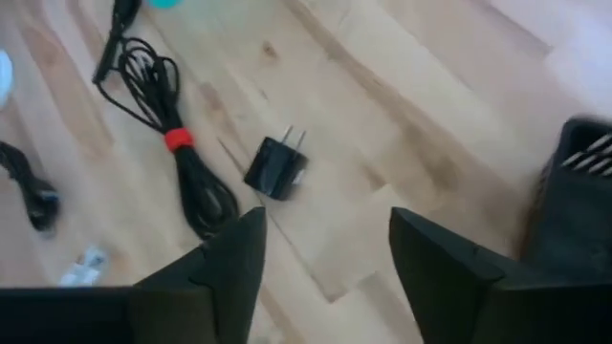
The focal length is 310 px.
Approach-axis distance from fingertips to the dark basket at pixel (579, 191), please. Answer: Around 7.9 cm.
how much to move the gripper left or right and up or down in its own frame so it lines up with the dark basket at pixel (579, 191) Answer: Right: 15.9 cm, then down: 2.2 cm.
